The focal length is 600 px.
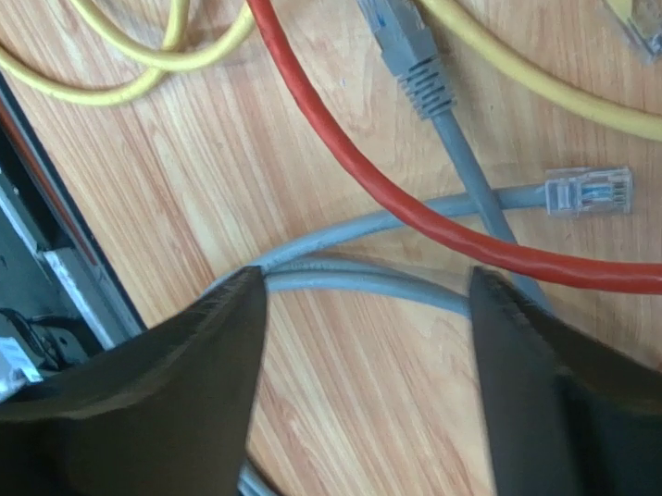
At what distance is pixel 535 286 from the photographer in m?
0.190

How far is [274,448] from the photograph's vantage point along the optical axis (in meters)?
0.344

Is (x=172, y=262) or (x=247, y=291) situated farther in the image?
(x=172, y=262)

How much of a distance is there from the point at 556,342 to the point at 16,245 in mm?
319

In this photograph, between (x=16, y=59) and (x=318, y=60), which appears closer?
(x=318, y=60)

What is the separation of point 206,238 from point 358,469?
147mm

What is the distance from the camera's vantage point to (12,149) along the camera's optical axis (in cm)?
29.6

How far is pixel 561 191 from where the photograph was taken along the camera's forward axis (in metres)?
0.161

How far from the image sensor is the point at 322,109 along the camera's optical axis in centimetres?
15.1

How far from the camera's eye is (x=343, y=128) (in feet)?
0.625

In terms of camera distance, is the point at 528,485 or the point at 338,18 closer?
the point at 528,485

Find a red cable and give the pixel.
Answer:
[367,180]

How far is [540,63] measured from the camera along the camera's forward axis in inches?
5.88

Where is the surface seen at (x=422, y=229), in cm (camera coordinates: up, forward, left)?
(0.5, 14.7, -2.3)

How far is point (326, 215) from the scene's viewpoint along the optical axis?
217mm

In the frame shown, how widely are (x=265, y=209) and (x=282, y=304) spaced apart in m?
0.050

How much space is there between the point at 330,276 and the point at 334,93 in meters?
0.069

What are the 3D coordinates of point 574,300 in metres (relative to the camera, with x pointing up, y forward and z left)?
(-0.017, 0.188, -0.078)
